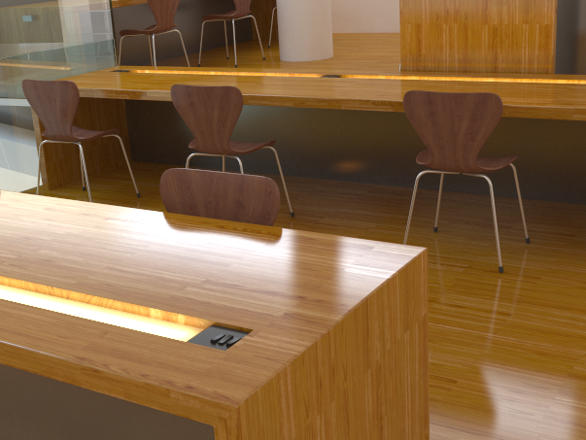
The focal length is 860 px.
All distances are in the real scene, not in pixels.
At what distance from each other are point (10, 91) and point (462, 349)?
310cm

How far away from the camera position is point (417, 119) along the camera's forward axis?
11.0 ft

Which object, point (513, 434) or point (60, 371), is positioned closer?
point (60, 371)

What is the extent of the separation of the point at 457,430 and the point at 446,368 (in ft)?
1.15

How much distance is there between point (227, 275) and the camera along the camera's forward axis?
71.8 inches

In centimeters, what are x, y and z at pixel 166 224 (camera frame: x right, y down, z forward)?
(-32, 1, 218)

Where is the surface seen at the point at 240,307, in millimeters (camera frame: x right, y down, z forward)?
(-101, 169, 1659)

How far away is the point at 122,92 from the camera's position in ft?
14.4

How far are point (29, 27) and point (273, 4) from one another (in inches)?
104

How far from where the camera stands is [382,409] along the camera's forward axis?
180 centimetres

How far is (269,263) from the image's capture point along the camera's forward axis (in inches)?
73.9

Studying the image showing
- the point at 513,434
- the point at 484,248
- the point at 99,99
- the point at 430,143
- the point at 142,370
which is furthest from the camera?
the point at 99,99

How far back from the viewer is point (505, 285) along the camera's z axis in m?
3.24

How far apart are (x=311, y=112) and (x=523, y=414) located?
2.64m

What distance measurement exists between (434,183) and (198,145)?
1286 mm

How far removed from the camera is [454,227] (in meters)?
3.89

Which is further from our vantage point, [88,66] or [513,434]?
[88,66]

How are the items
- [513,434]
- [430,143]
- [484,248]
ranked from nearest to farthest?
[513,434] → [430,143] → [484,248]

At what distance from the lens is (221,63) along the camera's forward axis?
22.7 feet

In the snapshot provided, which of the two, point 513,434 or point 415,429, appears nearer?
point 415,429

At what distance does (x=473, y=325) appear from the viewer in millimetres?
2923

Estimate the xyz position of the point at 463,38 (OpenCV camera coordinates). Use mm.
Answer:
(825, -883, 4221)

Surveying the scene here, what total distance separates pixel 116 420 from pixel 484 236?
8.40ft
